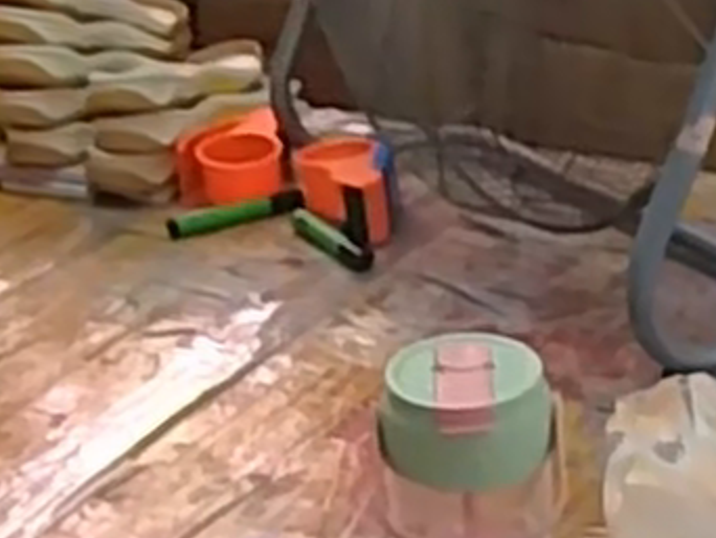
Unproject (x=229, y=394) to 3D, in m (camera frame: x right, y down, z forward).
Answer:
(-0.091, 0.090, 1.113)

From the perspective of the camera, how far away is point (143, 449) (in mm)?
1050

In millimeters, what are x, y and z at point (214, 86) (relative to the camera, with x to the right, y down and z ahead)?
(-135, -173, 1493)

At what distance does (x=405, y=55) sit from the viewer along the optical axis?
1331 mm

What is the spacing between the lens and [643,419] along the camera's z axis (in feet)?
2.971

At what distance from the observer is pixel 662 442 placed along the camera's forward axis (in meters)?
0.874

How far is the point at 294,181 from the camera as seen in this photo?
145.1cm

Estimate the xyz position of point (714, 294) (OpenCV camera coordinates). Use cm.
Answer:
(28.5, 2.0, 119.7)

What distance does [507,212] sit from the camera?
4.398 feet

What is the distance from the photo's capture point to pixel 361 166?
4.419ft

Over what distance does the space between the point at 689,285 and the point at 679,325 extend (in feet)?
0.198

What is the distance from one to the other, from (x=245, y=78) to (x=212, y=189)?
13.8cm

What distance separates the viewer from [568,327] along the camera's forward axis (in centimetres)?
116.9

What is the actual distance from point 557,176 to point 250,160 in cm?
28.6

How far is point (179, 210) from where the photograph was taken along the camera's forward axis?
1433 mm
